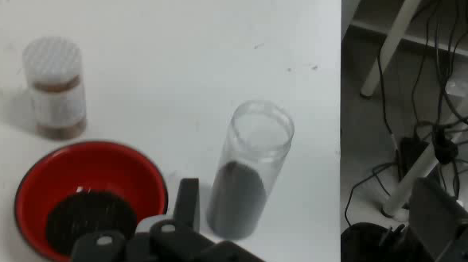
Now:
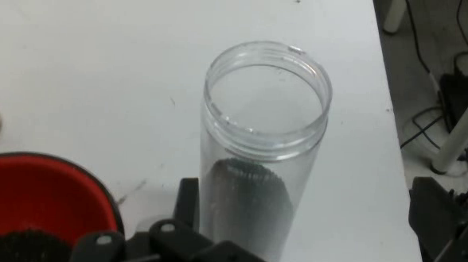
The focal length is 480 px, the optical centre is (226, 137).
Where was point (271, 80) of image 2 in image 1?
[264, 122]
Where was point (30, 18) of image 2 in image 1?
[107, 55]
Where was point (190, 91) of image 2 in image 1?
[209, 120]
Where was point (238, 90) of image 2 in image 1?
[247, 124]
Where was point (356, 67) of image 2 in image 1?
[321, 121]
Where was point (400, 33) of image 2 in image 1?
[373, 98]
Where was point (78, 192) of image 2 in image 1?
[140, 170]
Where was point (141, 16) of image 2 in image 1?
[181, 64]
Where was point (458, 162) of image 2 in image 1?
[404, 210]
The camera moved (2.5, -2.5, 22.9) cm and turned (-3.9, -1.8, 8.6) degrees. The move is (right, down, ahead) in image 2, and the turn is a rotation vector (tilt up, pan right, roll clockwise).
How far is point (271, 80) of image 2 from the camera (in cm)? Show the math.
Match in image 1: (264, 122)
Lens distortion: small
Without the rotation = (264, 122) rotated by (3.9, 1.8, -8.6) degrees = (274, 82)
Parallax in x = 274 - 271 = 3 px, too small to triangulate
Depth ≈ 24.0 cm
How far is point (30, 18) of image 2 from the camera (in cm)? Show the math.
Match in image 1: (107, 55)
Lens distortion: small
Without the rotation = (107, 55) rotated by (3.9, 1.8, -8.6) degrees = (108, 40)
Parallax in x = 108 - 30 = 78 px
Pixels from centre = 108 - 226 = -118 px
Depth = (focal length * move right - pixels from centre * move ahead) / parallax = (480 * 2.5 - (-118) * 22.9) / 78 = (1200 - (-2702.2)) / 78 = 3902.2 / 78 = 50.0 cm
